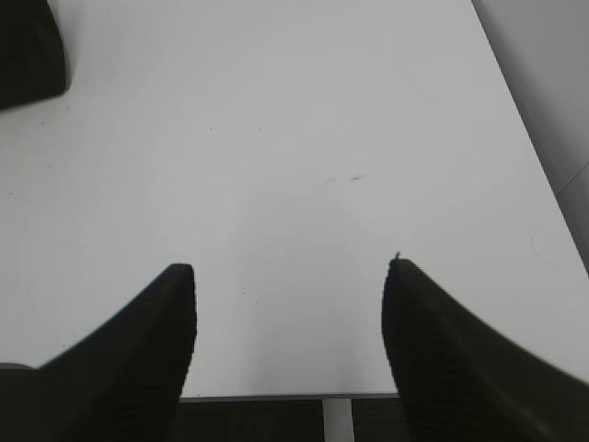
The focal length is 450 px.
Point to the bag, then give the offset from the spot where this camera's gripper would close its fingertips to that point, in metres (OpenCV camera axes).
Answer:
(28,51), offset (-0.236, -0.161, 0.281)

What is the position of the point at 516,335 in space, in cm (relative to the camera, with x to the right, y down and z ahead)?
(15.7, 9.4, 32.4)

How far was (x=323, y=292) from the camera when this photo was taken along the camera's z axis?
33.4 cm

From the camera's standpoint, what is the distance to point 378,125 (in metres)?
0.426

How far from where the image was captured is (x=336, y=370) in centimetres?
30.5

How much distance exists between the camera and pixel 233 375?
0.301 m

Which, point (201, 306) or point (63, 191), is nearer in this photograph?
point (201, 306)

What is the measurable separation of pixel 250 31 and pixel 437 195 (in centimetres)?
26.7

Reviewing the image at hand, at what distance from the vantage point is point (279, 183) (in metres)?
0.385

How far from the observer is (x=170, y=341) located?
96 millimetres

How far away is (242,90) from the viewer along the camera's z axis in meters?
0.443

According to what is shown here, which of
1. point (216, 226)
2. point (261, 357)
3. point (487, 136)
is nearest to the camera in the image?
point (261, 357)

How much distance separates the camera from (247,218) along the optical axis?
0.366 meters

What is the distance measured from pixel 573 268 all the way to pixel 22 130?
47.8 cm

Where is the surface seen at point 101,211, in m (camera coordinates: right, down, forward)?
(-0.156, 0.006, 0.364)

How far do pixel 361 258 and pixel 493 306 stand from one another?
0.334 ft

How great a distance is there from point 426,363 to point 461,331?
0.48 inches

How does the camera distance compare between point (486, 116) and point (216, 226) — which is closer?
point (216, 226)
